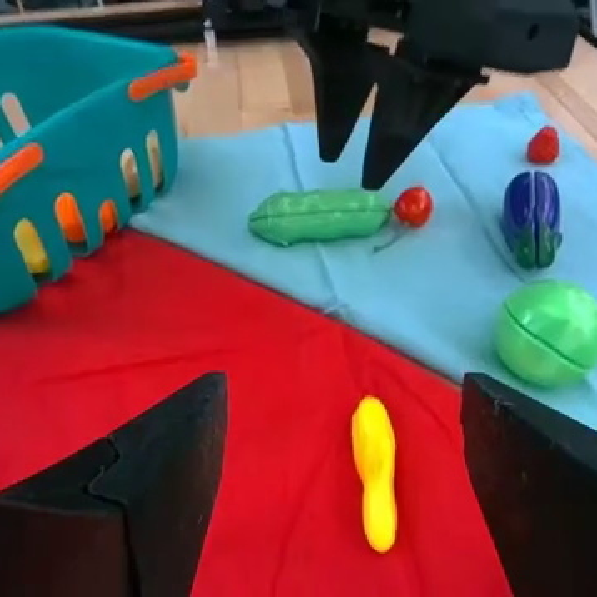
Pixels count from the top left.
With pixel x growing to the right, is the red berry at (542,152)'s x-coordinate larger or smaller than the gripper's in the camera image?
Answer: larger
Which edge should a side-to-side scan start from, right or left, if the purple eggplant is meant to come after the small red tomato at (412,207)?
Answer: left
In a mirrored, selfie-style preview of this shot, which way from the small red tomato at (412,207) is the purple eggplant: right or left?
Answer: left
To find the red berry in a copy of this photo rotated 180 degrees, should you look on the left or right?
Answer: left
